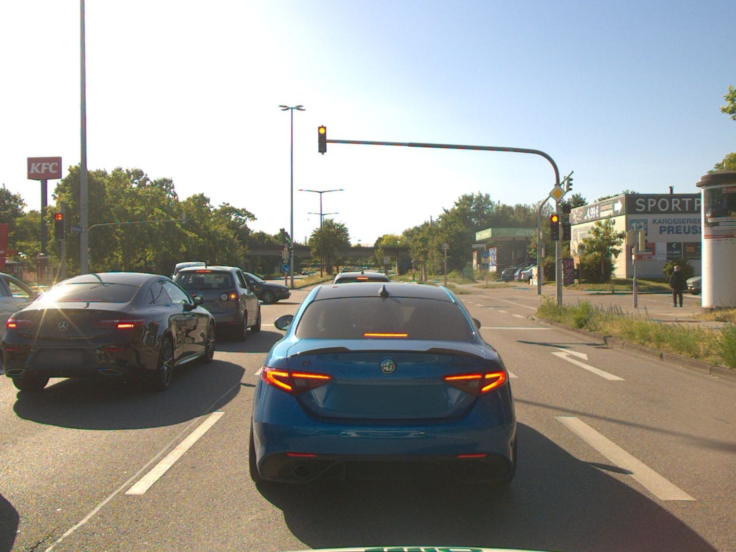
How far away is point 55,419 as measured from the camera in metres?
7.74

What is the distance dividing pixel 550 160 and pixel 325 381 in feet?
70.4

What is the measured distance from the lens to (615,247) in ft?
175

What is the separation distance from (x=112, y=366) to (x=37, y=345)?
0.92 metres

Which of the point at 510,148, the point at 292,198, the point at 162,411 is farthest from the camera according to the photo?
the point at 292,198

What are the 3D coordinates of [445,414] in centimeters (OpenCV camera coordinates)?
(48, 82, 459)

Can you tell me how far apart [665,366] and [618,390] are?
3.20m

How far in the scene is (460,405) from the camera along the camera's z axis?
182 inches

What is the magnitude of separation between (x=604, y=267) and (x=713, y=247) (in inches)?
1274

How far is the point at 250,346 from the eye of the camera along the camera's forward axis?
49.7 ft

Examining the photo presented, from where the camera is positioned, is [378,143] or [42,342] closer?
[42,342]

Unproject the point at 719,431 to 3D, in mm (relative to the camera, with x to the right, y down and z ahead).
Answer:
(3518, 1482, 7362)

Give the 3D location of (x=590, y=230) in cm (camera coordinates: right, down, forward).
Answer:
(1632, -320, 5402)

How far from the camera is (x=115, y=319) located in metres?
8.67

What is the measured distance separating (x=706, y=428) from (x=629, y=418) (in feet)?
2.58

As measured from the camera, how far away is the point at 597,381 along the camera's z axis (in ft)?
35.4

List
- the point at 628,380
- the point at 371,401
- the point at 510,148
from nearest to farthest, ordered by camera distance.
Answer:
1. the point at 371,401
2. the point at 628,380
3. the point at 510,148

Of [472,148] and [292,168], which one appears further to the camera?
[292,168]

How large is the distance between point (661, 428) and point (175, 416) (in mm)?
5024

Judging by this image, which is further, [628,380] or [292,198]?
[292,198]

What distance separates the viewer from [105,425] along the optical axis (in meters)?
7.43

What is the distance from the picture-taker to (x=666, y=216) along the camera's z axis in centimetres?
5516

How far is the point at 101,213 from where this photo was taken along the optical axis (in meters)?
71.3
